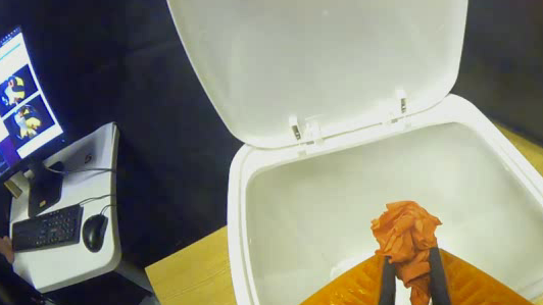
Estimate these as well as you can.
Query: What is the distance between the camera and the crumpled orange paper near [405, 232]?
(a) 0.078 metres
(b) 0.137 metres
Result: b
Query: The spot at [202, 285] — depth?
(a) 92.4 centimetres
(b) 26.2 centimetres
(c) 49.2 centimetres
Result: c
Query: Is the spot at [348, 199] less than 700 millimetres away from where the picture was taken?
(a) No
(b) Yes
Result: b
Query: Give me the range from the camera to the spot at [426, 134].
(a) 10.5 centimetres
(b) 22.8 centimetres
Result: b
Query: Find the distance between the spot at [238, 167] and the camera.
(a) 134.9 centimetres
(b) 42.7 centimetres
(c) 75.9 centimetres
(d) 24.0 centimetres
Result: d
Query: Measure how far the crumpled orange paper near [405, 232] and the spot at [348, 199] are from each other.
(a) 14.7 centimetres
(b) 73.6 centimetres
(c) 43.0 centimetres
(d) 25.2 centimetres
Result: a
